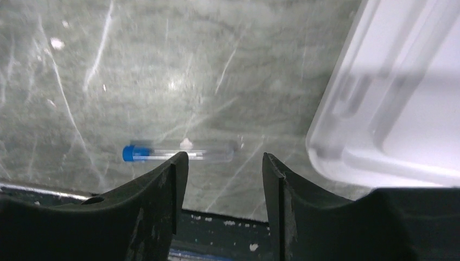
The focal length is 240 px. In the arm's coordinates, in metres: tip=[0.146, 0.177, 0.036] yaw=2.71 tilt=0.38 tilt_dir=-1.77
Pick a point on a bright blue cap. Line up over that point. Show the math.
Bright blue cap: pixel (133, 150)
Where the gripper would land: (230, 135)
Offset right in the image: about -0.076 m
Offset up in the image: about -0.015 m
Image right, in the arm's axes = (cos(yaw), sin(yaw)) = (cos(2.71), sin(2.71)) = (-0.908, 0.418)
Image up, in the arm's axes = (-sin(yaw), cos(yaw)) = (-0.418, -0.908)
Move = offset right * image right + offset up * image up = -0.076 * (-0.908, 0.418) + (-0.015) * (-0.418, -0.908) = (0.075, -0.018) m
New position = tip + move = (0.146, 0.177) + (0.075, -0.018) = (0.221, 0.159) m
Length of the move = sqrt(0.075^2 + (-0.018)^2) = 0.077 m
Already lined up (within 0.02 m)? 0.077 >= 0.02, so no
